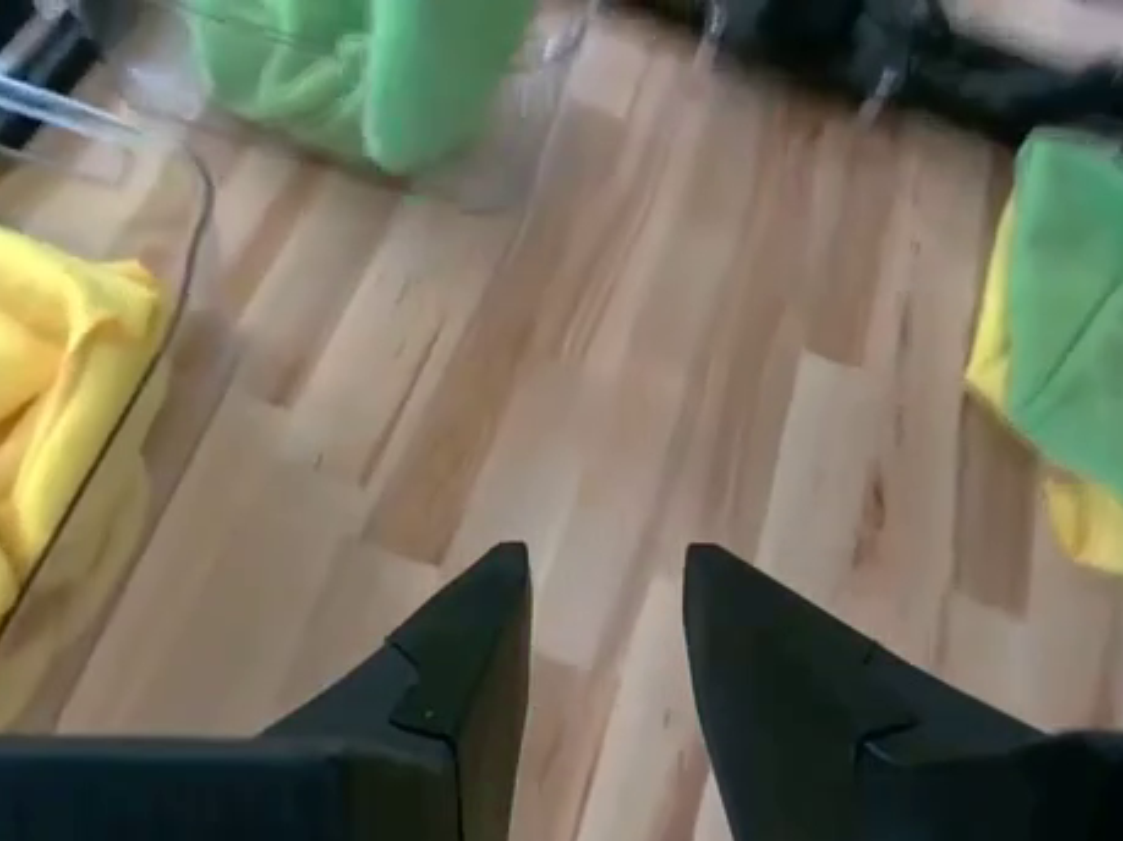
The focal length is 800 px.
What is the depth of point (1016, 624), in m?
0.371
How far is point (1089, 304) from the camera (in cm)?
42.0
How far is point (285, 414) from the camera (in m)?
0.363
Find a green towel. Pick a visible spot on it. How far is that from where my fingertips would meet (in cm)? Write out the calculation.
Where the fingertips would meet: pixel (616, 585), depth ≈ 11.0 cm
Green towel: pixel (373, 74), depth ≈ 36.4 cm
Forward = object depth - fingertip depth = 36.4 - 11.0 = 25.4 cm
Right of the fingertips ≈ -8.9 cm
Down from the fingertips ≈ -19.1 cm
Total distance = sqrt(forward^2 + right^2 + down^2) = sqrt(25.4^2 + (-8.9)^2 + (-19.1)^2) = 33.0 cm
